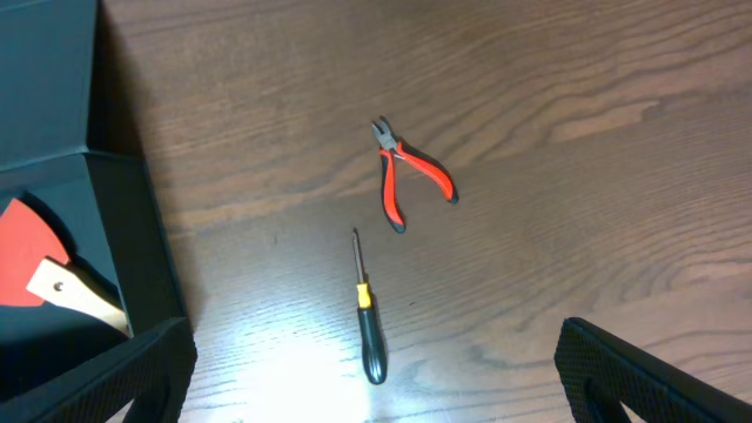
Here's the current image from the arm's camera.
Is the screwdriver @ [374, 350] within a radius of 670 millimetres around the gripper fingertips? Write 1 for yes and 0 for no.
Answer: 1
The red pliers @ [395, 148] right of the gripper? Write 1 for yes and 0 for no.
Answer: 1
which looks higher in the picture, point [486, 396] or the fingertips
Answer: the fingertips
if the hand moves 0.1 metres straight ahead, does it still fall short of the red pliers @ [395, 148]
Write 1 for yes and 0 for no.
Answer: 1
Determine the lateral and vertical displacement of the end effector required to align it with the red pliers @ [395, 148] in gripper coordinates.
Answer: 20 millimetres to the right, 27 millimetres down
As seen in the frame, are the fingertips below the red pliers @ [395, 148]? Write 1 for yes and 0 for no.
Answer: 1
